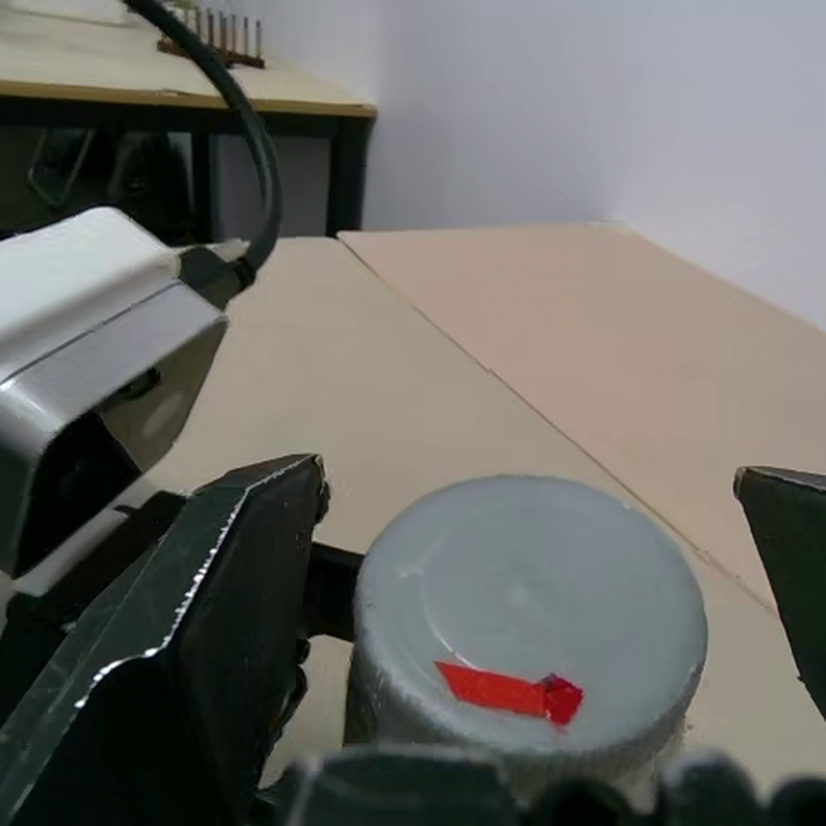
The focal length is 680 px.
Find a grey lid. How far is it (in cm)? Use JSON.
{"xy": [529, 577], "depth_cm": 8.9}
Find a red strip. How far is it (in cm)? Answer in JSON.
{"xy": [551, 697], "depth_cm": 7.5}
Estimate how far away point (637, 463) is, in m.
0.433
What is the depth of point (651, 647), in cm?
8.2
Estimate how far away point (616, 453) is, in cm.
43.9
